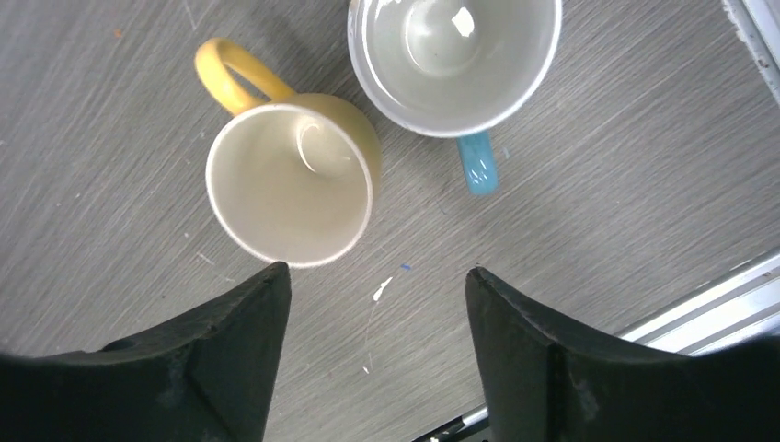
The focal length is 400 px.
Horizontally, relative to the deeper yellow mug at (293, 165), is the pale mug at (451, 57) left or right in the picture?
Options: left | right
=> right
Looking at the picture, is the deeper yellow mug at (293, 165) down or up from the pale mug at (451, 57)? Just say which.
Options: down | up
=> down
